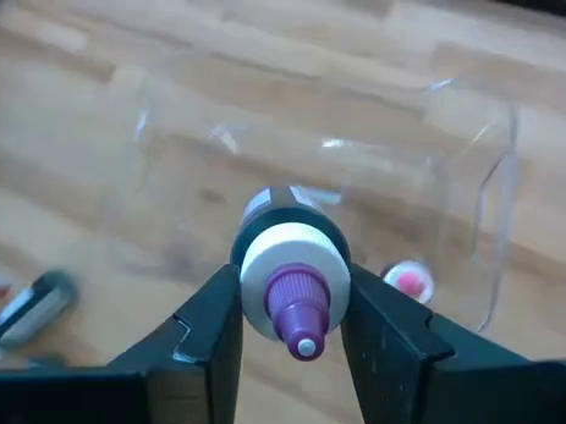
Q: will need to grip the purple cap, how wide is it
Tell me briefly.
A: The purple cap is approximately 0.5 inches in width.
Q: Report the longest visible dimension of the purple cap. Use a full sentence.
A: Judging from the image, the purple cap is about 0.8 inches long.
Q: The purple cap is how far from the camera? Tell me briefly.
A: The scene depth at the purple cap is 3.5 inches.
